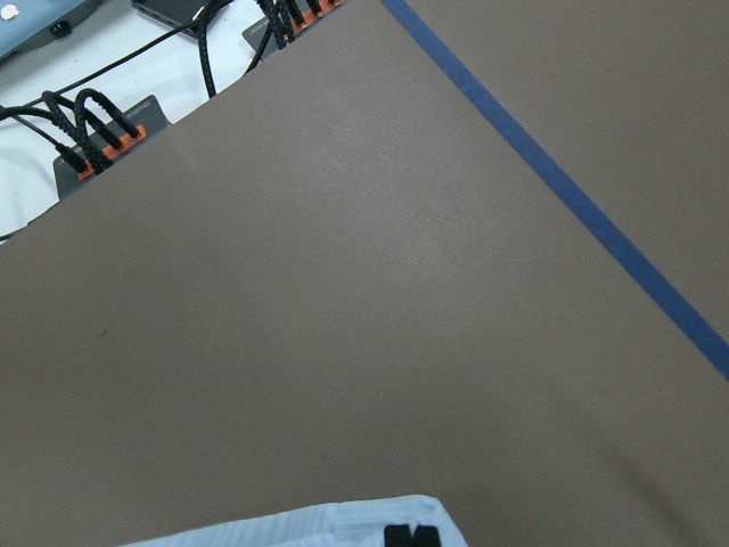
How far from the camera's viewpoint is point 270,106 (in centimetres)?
28.1

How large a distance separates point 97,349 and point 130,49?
30.2 cm

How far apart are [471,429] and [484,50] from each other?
0.186 metres

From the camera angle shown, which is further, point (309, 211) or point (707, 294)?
point (309, 211)

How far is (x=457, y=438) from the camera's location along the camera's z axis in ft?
0.707

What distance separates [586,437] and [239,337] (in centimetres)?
15.4

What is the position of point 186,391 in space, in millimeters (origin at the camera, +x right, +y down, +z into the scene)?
(-82, 55, 242)

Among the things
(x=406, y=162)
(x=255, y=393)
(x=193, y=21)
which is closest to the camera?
(x=255, y=393)

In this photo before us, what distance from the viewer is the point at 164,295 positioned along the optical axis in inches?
10.16

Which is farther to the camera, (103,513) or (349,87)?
(349,87)

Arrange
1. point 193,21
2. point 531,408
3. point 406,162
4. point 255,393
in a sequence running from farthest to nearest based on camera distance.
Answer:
point 193,21 → point 406,162 → point 255,393 → point 531,408

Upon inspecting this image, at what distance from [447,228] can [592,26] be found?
128 millimetres

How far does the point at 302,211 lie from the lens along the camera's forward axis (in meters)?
0.259

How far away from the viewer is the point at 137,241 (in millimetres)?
270

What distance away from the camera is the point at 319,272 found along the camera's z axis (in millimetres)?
248

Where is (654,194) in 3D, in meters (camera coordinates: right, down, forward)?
(0.127, -0.034, 0.231)

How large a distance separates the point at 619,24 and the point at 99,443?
1.046 feet

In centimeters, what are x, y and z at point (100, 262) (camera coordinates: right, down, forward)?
(-13.6, -0.5, 27.0)

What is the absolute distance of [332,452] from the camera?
22.2cm

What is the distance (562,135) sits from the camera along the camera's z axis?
0.813 feet

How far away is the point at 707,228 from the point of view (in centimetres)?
22.3

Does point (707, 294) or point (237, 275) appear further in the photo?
point (237, 275)

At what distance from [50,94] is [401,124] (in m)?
0.213
